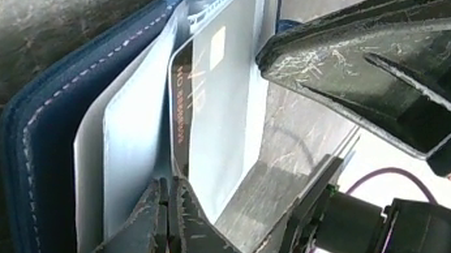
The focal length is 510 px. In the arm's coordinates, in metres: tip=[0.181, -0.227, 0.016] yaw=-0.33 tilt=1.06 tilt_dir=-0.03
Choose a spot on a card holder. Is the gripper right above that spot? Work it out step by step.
Card holder: pixel (43, 116)
Spot straight below the gripper: (130, 177)
Offset right in the image ≈ -0.043 m
Offset up in the image ≈ 0.052 m
Image right, in the arm's axes = (cos(yaw), sin(yaw)) = (cos(-0.33), sin(-0.33)) = (0.946, -0.324)
Image up, in the arm's axes = (-sin(yaw), cos(yaw)) = (0.324, 0.946)
Move = offset right × image right + offset up × image up = -0.043 × (0.946, -0.324) + 0.052 × (0.324, 0.946) = (-0.024, 0.063) m
Target = tip + move = (0.181, -0.227) + (-0.024, 0.063) = (0.157, -0.164) m
Length of the move = √((-0.024)² + 0.063²) = 0.067 m
Lined up (within 0.02 m)? 0.067 ≥ 0.02, so no
